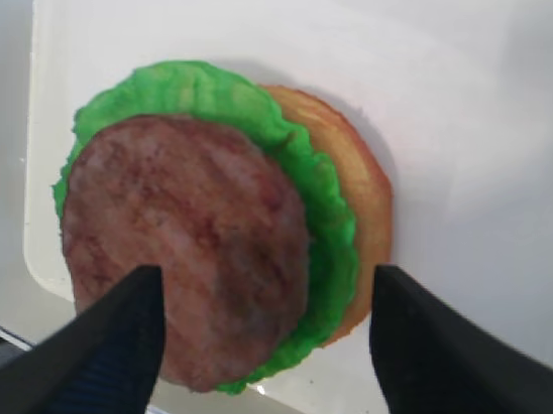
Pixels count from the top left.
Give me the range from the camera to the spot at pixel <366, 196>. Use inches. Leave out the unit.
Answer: 5.8
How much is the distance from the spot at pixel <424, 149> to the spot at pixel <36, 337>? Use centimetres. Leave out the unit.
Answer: 18.4
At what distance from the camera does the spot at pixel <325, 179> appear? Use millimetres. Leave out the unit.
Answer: 148
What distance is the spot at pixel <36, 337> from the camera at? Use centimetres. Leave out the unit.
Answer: 22.2
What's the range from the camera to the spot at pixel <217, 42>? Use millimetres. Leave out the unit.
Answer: 177
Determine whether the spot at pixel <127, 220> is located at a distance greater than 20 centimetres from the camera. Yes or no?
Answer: no
